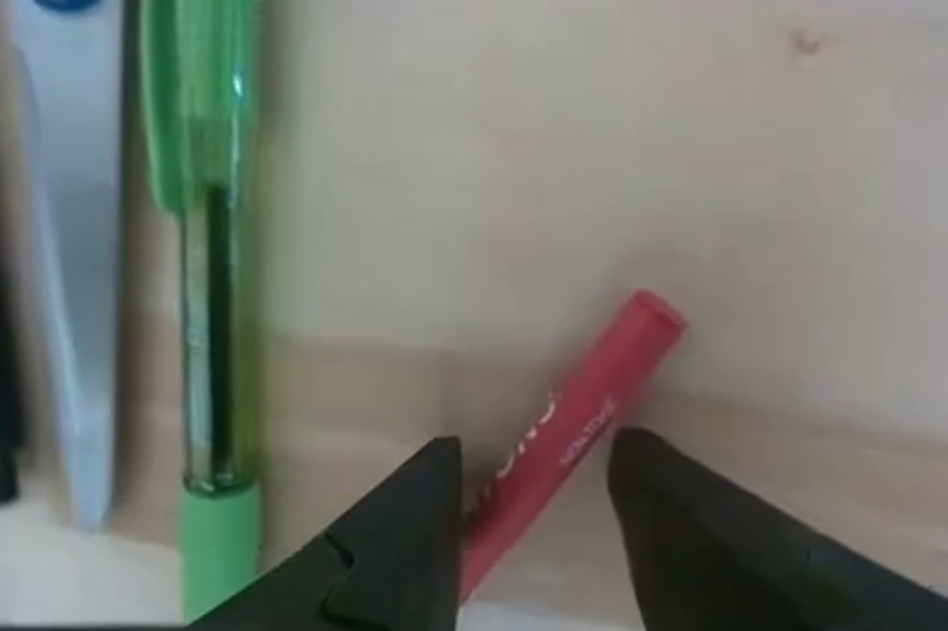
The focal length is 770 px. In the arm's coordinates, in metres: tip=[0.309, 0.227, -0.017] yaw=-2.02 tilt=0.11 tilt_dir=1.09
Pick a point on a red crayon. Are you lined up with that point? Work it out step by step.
Red crayon: at (579, 417)
Where the gripper would land: (547, 467)
Error right in the picture ≈ 0.004 m
Error up in the picture ≈ 0.013 m
Picture right, in the arm's axes = (cos(yaw), sin(yaw)) = (cos(-2.02), sin(-2.02)) = (-0.434, -0.901)
Picture up, in the arm's axes = (-sin(yaw), cos(yaw)) = (0.901, -0.434)
Move = error right · picture right + error up · picture up = 0.004 · (-0.434, -0.901) + 0.013 · (0.901, -0.434) = (0.010, -0.009) m
Target = tip + move = (0.309, 0.227) + (0.010, -0.009) = (0.319, 0.218) m
Distance to move = √(0.010² + (-0.009)²) = 0.013 m
Lined up (within 0.02 m)? 0.013 < 0.02, so yes
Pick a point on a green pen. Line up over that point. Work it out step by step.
Green pen: at (208, 213)
Where the gripper would land: (547, 467)
Error right in the picture ≈ -0.042 m
Error up in the picture ≈ 0.037 m
Picture right, in the arm's axes = (cos(yaw), sin(yaw)) = (cos(-2.02), sin(-2.02)) = (-0.434, -0.901)
Picture up, in the arm's axes = (-sin(yaw), cos(yaw)) = (0.901, -0.434)
Move = error right · picture right + error up · picture up = -0.042 · (-0.434, -0.901) + 0.037 · (0.901, -0.434) = (0.052, 0.022) m
Target = tip + move = (0.309, 0.227) + (0.052, 0.022) = (0.361, 0.249) m
Distance to move = √(0.052² + 0.022²) = 0.056 m
Lined up before moving (within 0.02 m)? 0.056 ≥ 0.02, so no
